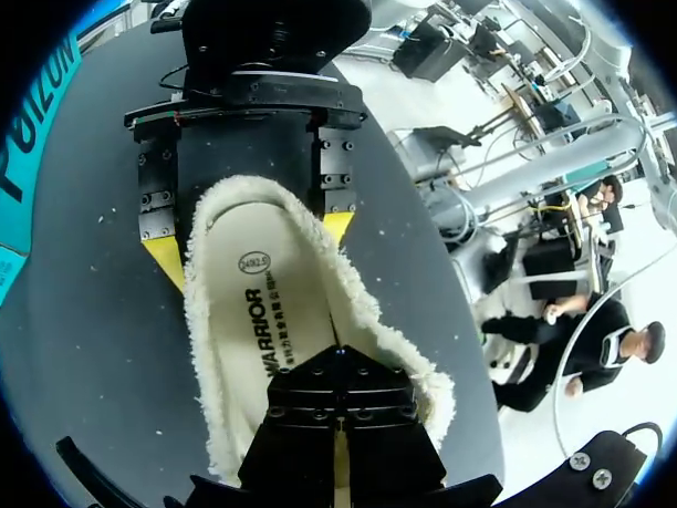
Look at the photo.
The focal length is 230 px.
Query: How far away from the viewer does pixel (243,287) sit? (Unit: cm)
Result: Approx. 11.6 cm
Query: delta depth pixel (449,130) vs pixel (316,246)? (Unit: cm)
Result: Approx. 60.0 cm
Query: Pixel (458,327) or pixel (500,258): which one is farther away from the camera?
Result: Pixel (500,258)
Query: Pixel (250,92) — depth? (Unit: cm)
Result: Approx. 8.4 cm
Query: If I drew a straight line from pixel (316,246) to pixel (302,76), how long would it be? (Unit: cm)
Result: Approx. 8.9 cm
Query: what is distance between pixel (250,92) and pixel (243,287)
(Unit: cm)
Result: Approx. 9.8 cm
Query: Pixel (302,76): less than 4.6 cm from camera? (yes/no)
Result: No
